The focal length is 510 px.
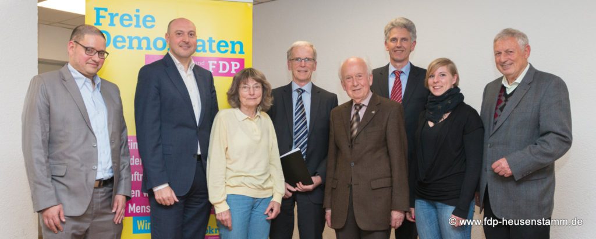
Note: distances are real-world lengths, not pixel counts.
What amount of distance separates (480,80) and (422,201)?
2.02m

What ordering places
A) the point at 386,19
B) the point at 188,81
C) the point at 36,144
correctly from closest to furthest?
1. the point at 36,144
2. the point at 188,81
3. the point at 386,19

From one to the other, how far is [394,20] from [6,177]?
296 centimetres

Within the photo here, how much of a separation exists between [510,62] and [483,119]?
39 centimetres

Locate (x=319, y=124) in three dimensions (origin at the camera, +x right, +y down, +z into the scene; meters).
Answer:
(0.14, 0.03, 3.46)

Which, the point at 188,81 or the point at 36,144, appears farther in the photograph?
the point at 188,81

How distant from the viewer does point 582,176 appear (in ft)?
12.8

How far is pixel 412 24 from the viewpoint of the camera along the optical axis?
3.83 meters

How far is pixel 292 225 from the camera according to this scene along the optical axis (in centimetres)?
347

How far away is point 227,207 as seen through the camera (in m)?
3.03

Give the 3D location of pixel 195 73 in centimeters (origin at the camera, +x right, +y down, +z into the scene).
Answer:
(-68, -30, 338)

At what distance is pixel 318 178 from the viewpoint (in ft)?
11.1

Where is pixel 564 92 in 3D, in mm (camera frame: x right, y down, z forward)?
(1479, -150, 2824)

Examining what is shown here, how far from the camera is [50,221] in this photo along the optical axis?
2.71 meters

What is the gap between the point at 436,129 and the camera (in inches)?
117

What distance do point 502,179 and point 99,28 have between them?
2.82 meters

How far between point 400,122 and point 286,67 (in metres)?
3.70

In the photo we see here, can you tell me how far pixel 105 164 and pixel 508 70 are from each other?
240 centimetres

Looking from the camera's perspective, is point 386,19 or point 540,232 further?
point 386,19

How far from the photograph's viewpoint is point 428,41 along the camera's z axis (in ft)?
16.9

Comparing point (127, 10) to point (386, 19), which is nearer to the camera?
point (127, 10)

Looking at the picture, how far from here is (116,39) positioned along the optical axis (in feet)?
11.9

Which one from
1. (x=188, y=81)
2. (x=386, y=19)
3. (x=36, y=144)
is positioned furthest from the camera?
(x=386, y=19)
